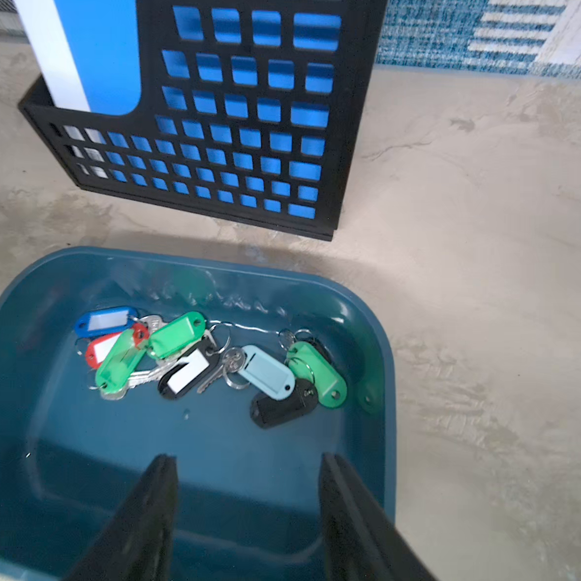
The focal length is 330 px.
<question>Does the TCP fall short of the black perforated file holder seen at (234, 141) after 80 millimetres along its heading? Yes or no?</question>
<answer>yes</answer>
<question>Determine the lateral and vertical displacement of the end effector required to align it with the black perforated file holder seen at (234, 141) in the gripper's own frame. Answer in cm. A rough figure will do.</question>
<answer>To line the gripper up with the black perforated file holder seen at (234, 141) in its own frame, it should move 1 centimetre to the left and 7 centimetres up.</answer>
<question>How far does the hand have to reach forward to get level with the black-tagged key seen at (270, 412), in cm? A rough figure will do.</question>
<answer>Looking down the gripper's axis, the fingertips are behind the black-tagged key seen at (270, 412) by 11 centimetres.</answer>
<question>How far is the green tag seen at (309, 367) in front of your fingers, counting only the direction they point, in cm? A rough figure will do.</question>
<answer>The axial distance from the jaws to the green tag seen at (309, 367) is 12 centimetres.</answer>
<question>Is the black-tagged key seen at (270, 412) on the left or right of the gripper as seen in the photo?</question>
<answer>With the gripper as reference, the black-tagged key seen at (270, 412) sits to the right.</answer>
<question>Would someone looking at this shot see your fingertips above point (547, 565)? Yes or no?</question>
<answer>Yes.</answer>
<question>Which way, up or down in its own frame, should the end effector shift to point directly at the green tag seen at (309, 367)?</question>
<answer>In gripper coordinates, the vertical direction toward the green tag seen at (309, 367) is down.</answer>
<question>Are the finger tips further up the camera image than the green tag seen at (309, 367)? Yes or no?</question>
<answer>No.</answer>
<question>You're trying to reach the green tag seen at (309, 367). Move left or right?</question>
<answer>In this image, the green tag seen at (309, 367) sits on the gripper's right.</answer>
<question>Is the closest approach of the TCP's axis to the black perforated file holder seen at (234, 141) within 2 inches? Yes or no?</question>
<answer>no</answer>
